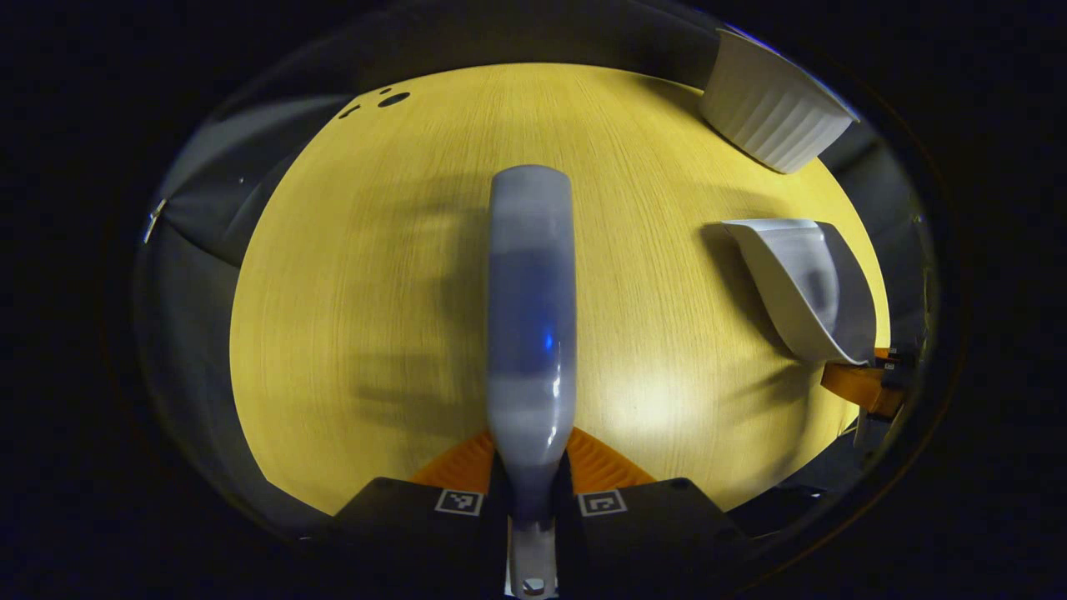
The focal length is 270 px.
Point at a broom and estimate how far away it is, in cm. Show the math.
Position in the image: (531, 308)
Edges: (488, 382), (575, 382)
Size in the image = 575 − 488 = 87 px
True size ≈ 3.7 cm
Depth = focal length × true size ÷ size in the image = 270 × 3.7 ÷ 87 = 11.5 cm
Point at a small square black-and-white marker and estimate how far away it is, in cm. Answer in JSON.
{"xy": [460, 501], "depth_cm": 6.1}
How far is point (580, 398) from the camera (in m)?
0.14
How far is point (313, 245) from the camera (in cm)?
17.0
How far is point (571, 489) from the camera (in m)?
0.08
